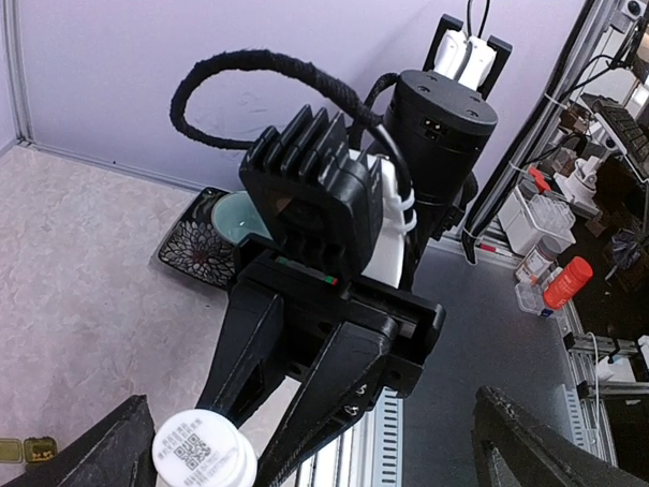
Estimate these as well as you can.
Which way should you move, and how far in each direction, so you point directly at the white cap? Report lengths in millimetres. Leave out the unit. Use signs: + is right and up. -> (-29, -3)
